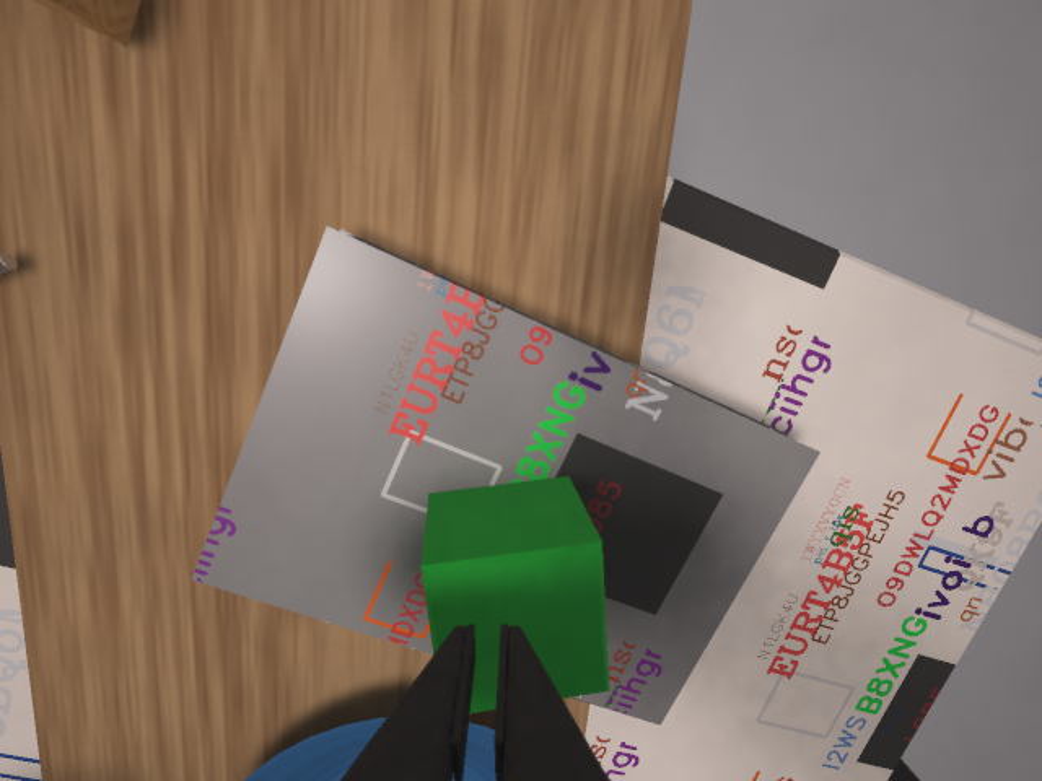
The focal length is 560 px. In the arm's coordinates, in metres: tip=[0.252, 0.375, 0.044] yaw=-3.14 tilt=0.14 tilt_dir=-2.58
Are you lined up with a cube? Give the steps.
Cube: pixel (518, 578)
Going straight down, the gripper lands at: (485, 610)
Gap right in the image ≈ 0.009 m
Gap up in the image ≈ 0.009 m
Image right, in the arm's axes = (cos(yaw), sin(yaw)) = (cos(-3.14), sin(-3.14)) = (-1.000, -0.002)
Image up, in the arm's axes = (-sin(yaw), cos(yaw)) = (0.002, -1.000)
Move = gap right * image right + gap up * image up = 0.009 * (-1.000, -0.002) + 0.009 * (0.002, -1.000) = (-0.009, -0.009) m
New position = tip + move = (0.252, 0.375) + (-0.009, -0.009) = (0.243, 0.366) m
Length of the move = sqrt((-0.009)^2 + (-0.009)^2) = 0.013 m
Lined up (within 0.02 m)? 0.013 < 0.02, so yes
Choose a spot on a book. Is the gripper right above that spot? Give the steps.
Book: pixel (487, 412)
Going straight down, the gripper lands at: (485, 610)
Gap right in the image ≈ 0.004 m
Gap up in the image ≈ 0.040 m
Image right, in the arm's axes = (cos(yaw), sin(yaw)) = (cos(-3.14), sin(-3.14)) = (-1.000, -0.002)
Image up, in the arm's axes = (-sin(yaw), cos(yaw)) = (0.002, -1.000)
Move = gap right * image right + gap up * image up = 0.004 * (-1.000, -0.002) + 0.040 * (0.002, -1.000) = (-0.004, -0.040) m
New position = tip + move = (0.252, 0.375) + (-0.004, -0.040) = (0.248, 0.335) m
Length of the move = sqrt((-0.004)^2 + (-0.040)^2) = 0.040 m
Lined up (within 0.02 m)? 0.040 >= 0.02, so no
